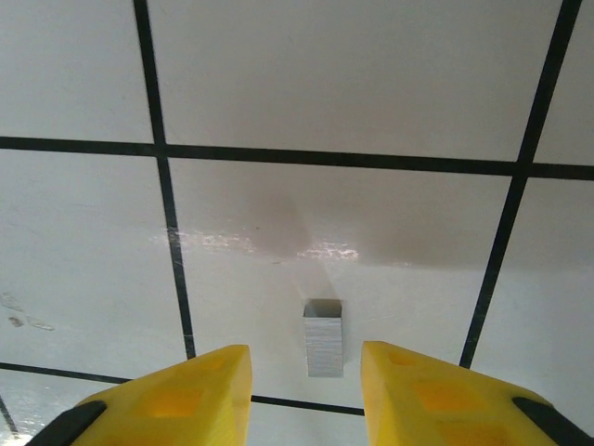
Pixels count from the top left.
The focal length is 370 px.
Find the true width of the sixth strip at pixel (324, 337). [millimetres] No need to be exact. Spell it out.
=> Thirteen millimetres.
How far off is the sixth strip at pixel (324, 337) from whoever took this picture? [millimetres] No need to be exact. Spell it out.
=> One hundred twenty-seven millimetres.
